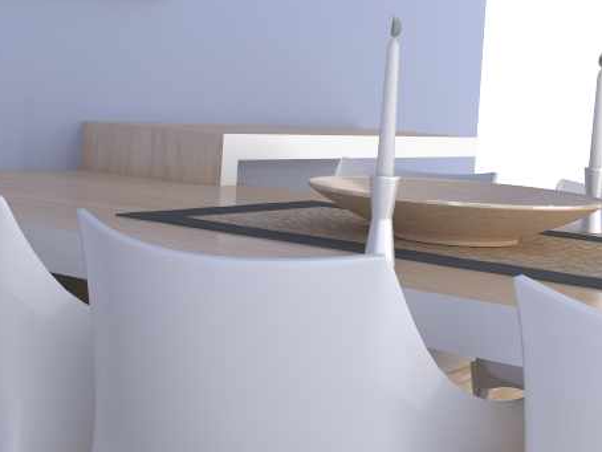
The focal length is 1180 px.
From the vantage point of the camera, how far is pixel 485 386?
93.3 inches

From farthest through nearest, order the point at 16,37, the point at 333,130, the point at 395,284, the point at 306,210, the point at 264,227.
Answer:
the point at 333,130 > the point at 16,37 > the point at 306,210 > the point at 264,227 > the point at 395,284

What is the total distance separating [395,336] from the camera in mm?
1202

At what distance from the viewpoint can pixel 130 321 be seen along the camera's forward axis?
1.33 meters

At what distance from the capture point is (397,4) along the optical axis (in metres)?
4.15

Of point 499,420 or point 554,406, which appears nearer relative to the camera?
point 554,406

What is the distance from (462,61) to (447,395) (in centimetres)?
343

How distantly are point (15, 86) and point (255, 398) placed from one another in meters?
1.76

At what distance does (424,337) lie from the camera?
1425mm

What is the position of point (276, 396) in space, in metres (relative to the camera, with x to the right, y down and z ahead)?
(-0.02, 0.18, 1.23)

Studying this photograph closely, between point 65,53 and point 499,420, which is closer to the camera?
point 499,420

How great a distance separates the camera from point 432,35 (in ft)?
14.4

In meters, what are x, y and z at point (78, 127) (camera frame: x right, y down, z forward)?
(-0.56, -0.25, 2.98)

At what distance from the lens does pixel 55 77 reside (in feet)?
9.50

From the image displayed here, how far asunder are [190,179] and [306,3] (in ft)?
3.69

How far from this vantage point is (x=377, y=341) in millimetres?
1195

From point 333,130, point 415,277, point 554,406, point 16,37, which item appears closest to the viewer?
point 554,406

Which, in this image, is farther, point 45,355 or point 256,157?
point 256,157

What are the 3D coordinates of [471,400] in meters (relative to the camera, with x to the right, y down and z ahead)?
(0.19, 0.20, 1.35)

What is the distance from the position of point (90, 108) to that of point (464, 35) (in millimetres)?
2022

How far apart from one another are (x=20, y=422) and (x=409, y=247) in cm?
63

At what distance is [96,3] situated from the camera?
2.97m

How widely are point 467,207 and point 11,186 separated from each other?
3.57 ft
